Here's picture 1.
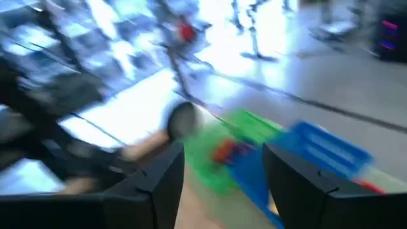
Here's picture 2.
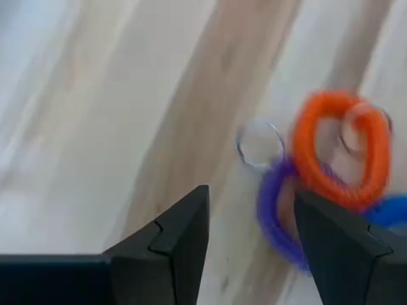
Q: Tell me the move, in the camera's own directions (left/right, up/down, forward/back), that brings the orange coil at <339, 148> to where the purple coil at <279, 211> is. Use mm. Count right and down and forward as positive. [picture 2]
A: (-30, 30, -2)
